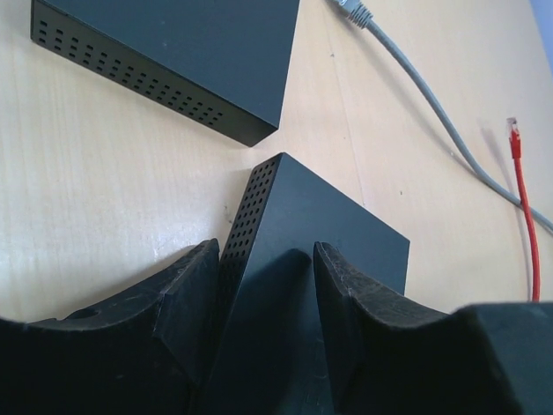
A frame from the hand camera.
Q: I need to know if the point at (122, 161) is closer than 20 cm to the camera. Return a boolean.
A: true
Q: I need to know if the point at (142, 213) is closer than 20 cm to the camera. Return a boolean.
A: true
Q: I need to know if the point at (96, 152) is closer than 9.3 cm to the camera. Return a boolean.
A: false
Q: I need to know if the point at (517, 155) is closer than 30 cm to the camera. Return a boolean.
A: false
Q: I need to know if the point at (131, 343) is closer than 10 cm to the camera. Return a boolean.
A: true
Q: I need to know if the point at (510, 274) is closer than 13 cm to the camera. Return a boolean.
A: false
